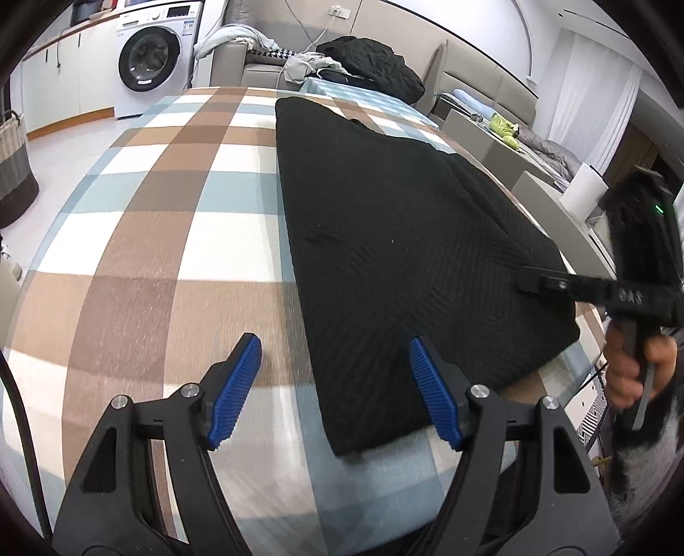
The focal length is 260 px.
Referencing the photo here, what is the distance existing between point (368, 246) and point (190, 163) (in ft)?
0.666

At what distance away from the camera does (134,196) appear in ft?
0.599

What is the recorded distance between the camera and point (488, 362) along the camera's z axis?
0.159 meters

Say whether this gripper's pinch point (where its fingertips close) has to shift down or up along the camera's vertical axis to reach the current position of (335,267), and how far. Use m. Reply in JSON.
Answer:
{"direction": "up", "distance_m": 0.036}

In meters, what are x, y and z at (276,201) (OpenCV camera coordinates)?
(-0.049, -0.060, 0.224)

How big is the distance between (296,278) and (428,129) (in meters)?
0.694

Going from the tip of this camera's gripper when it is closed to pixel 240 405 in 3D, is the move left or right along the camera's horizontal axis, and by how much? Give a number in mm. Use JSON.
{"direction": "left", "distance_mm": 35}

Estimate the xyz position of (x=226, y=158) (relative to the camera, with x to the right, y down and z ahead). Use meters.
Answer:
(-0.116, -0.122, 0.255)

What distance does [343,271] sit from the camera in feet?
0.601

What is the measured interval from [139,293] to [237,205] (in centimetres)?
11.0

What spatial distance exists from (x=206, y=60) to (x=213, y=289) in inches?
76.93

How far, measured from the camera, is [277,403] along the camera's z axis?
0.390ft

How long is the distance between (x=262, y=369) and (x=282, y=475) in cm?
5.7

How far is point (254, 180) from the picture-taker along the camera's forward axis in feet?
0.781

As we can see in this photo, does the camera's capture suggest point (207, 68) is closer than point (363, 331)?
No

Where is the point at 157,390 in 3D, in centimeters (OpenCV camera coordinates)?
(-8.9, 6.1, 10.2)

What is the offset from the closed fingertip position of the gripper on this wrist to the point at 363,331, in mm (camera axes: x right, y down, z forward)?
(19, 3, 26)

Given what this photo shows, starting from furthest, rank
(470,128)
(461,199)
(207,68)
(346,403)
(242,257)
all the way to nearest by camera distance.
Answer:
(207,68)
(470,128)
(461,199)
(242,257)
(346,403)

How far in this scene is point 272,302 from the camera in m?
0.158

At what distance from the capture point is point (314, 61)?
129.4 cm

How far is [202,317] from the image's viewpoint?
5.42 inches

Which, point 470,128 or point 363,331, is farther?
point 470,128

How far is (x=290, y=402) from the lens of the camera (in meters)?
0.121

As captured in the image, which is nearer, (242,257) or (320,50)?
(242,257)

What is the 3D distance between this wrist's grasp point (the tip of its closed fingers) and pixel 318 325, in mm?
21

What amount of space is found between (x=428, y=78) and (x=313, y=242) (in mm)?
3282

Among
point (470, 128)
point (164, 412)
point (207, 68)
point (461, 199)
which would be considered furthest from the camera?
point (207, 68)
